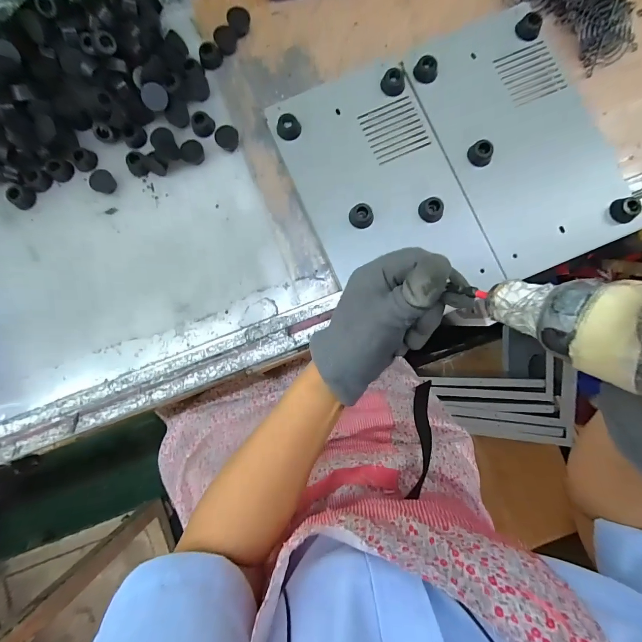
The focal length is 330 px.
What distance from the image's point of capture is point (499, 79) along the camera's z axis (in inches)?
13.69

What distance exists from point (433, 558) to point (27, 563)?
1.23 meters

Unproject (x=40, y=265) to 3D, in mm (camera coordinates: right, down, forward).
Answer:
(-297, -59, 352)

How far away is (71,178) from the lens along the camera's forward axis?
1.194 feet

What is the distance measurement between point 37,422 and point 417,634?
391 mm

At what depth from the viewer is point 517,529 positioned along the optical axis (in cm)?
77.2

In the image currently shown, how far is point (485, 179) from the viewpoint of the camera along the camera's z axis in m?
0.34

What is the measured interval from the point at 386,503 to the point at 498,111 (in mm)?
428

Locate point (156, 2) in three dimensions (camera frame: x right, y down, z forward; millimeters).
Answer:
(-167, -324, 338)

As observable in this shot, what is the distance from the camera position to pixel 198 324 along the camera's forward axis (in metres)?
0.35

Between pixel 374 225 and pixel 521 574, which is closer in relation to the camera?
pixel 521 574

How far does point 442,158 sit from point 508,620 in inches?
14.37

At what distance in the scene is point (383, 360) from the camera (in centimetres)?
25.2

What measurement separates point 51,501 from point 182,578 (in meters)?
1.19

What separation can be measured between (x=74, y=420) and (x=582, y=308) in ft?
1.42

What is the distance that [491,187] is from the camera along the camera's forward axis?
0.34 meters

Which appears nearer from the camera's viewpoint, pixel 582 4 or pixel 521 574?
pixel 521 574

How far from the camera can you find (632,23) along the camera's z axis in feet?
1.17

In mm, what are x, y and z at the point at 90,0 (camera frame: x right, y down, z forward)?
(-225, -314, 326)

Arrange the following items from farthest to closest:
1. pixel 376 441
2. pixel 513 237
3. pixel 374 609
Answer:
pixel 376 441 > pixel 513 237 > pixel 374 609

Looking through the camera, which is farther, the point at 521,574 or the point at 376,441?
the point at 376,441

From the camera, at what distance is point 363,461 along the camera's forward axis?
0.37 meters

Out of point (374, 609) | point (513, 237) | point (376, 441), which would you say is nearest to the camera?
point (374, 609)
